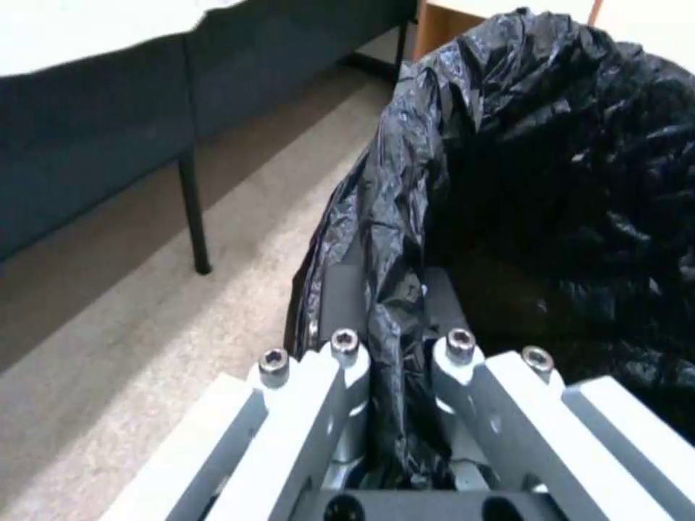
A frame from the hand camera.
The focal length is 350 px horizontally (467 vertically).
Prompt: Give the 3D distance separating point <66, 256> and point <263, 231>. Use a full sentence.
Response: The segment joining point <66, 256> and point <263, 231> has a length of 13.6 inches.

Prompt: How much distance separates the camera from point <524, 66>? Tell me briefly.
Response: The depth of point <524, 66> is 5.7 inches.

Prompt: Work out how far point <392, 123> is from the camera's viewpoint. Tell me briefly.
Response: The range from the camera to point <392, 123> is 5.0 inches.

